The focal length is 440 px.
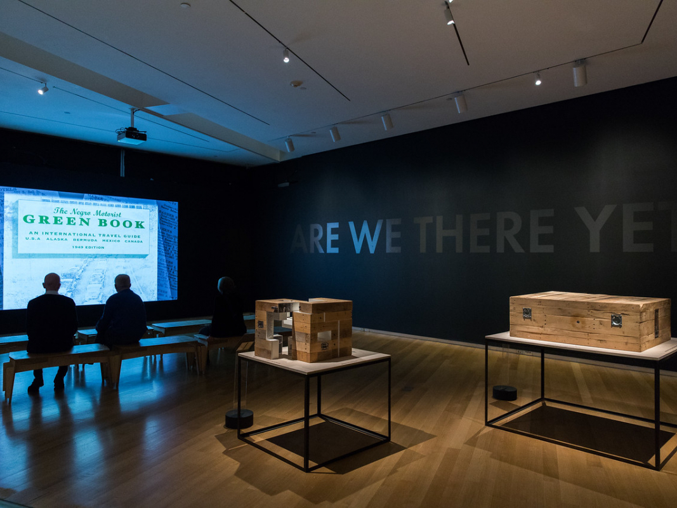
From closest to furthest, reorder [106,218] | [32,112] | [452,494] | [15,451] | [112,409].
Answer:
[452,494], [15,451], [112,409], [32,112], [106,218]

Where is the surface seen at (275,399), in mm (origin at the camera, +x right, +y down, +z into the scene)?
(-648, 1489, 4462)

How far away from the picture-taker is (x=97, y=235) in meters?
8.58

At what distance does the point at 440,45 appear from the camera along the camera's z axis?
181 inches

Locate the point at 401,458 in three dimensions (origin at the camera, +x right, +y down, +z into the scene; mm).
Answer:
(446, 1447, 3095)

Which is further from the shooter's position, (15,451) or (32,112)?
(32,112)

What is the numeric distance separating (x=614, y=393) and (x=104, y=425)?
5013mm

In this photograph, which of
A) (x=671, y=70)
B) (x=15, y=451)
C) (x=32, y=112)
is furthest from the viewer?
(x=32, y=112)

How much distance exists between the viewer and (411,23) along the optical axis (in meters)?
4.17

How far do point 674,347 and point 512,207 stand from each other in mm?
3632

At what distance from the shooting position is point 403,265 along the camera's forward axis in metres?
7.90

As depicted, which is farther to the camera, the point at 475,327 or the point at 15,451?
the point at 475,327

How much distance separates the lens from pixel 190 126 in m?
7.55

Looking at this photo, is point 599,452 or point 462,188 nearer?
point 599,452

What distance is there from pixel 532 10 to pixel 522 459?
3.77 metres

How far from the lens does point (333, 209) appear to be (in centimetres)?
909

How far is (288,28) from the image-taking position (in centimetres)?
426

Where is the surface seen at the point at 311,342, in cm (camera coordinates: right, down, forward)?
(-19, 63, 313)

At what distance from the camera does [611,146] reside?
18.9ft

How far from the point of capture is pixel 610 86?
564cm

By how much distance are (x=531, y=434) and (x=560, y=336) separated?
32.7 inches

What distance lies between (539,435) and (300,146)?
6955 millimetres

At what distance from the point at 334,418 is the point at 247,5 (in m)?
3.74
